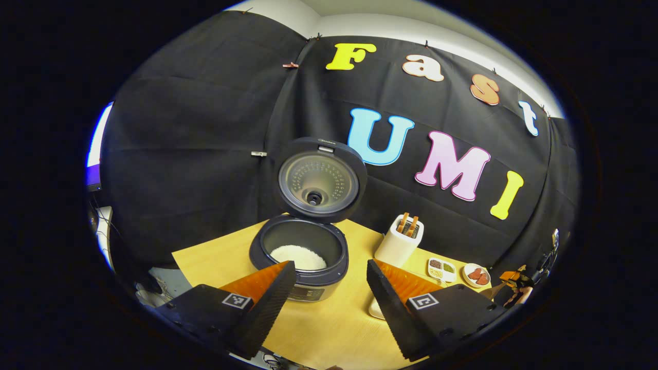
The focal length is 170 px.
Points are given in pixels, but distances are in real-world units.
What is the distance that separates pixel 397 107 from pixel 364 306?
3.060ft

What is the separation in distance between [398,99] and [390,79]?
14.8 cm

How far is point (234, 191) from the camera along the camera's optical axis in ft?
2.94

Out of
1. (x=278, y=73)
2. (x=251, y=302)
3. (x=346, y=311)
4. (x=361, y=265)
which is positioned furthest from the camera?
(x=278, y=73)

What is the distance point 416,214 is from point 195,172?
1.15 meters

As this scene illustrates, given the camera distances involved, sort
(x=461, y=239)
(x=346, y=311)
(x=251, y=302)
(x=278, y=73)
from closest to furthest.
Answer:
(x=251, y=302) → (x=346, y=311) → (x=461, y=239) → (x=278, y=73)

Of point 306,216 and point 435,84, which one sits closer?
point 306,216

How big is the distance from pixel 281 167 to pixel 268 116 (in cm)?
73.4

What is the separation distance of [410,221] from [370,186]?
0.30 metres

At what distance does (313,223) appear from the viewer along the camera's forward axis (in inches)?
17.87

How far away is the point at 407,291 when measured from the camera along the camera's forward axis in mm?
77

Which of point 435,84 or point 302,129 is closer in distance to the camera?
point 435,84

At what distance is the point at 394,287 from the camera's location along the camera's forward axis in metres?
0.09

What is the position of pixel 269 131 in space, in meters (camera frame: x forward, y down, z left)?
(0.941, -0.411, 0.390)

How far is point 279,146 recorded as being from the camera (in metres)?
0.98

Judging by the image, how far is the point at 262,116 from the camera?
2.834ft

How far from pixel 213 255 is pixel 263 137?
32.43 inches

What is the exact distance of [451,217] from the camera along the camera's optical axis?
0.65 metres

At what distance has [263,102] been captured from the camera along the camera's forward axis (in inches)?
32.17

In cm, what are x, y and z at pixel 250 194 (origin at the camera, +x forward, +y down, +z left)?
(101.1, 4.5, 53.4)

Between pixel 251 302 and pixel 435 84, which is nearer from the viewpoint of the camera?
pixel 251 302

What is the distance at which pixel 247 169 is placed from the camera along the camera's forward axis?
3.037 ft

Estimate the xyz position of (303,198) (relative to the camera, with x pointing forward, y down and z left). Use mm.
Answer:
(448, 31, 74)
